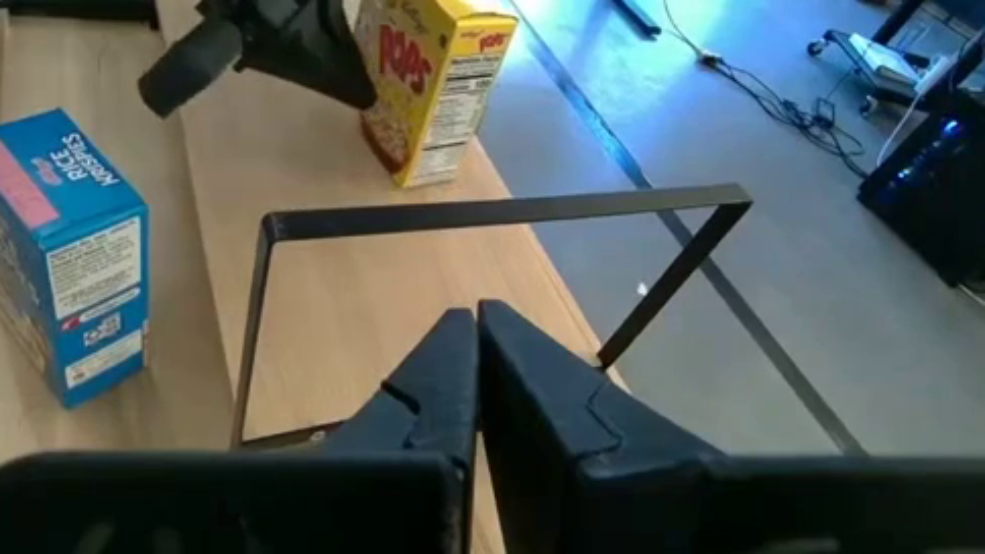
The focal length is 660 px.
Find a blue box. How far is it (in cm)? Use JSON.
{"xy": [60, 210], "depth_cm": 24.6}
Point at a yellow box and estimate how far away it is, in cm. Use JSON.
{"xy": [448, 27], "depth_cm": 34.5}
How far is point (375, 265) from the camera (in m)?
0.37
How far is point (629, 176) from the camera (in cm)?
211.9
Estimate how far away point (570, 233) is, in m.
1.85
